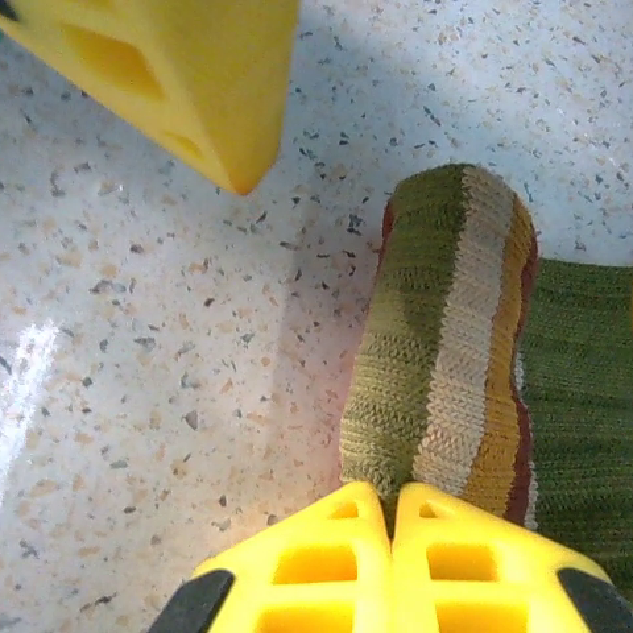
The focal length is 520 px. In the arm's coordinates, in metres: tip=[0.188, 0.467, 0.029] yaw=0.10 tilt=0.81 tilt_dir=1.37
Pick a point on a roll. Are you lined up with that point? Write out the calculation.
Roll: at (450, 358)
Going straight down, the gripper lands at: (366, 509)
Error right in the image ≈ 0.009 m
Error up in the image ≈ 0.027 m
Image right, in the arm's axes = (cos(yaw), sin(yaw)) = (cos(0.10), sin(0.10)) = (0.995, 0.100)
Image up, in the arm's axes = (-sin(yaw), cos(yaw)) = (-0.100, 0.995)
Move = error right × image right + error up × image up = 0.009 × (0.995, 0.100) + 0.027 × (-0.100, 0.995) = (0.006, 0.028) m
Target = tip + move = (0.188, 0.467) + (0.006, 0.028) = (0.194, 0.495) m
Distance to move = √(0.006² + 0.028²) = 0.029 m
Lined up (within 0.02 m)? 0.029 ≥ 0.02, so no
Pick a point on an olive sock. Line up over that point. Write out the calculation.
Olive sock: at (582, 397)
Going straight down, the gripper lands at: (366, 509)
Error right in the image ≈ 0.054 m
Error up in the image ≈ 0.025 m
Image right, in the arm's axes = (cos(yaw), sin(yaw)) = (cos(0.10), sin(0.10)) = (0.995, 0.100)
Image up, in the arm's axes = (-sin(yaw), cos(yaw)) = (-0.100, 0.995)
Move = error right × image right + error up × image up = 0.054 × (0.995, 0.100) + 0.025 × (-0.100, 0.995) = (0.051, 0.030) m
Target = tip + move = (0.188, 0.467) + (0.051, 0.030) = (0.239, 0.497) m
Distance to move = √(0.051² + 0.030²) = 0.059 m
Lined up to begin with (within 0.02 m)? 0.059 ≥ 0.02, so no
